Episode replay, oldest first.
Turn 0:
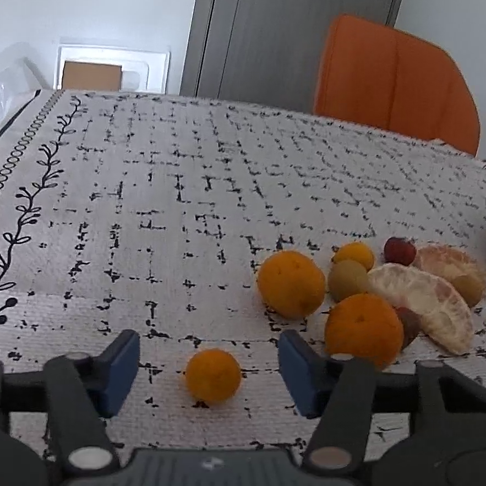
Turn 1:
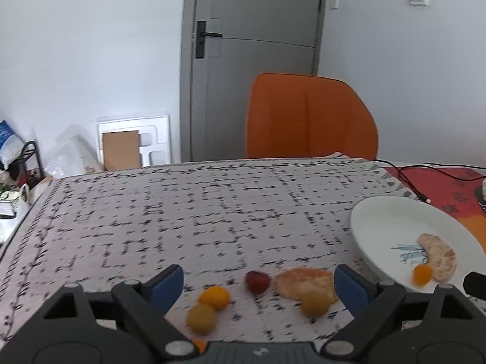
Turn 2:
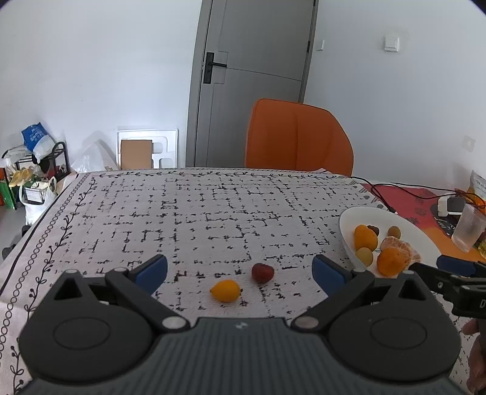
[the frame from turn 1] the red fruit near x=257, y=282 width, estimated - 2.5 cm
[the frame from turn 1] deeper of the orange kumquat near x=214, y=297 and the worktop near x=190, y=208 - The worktop
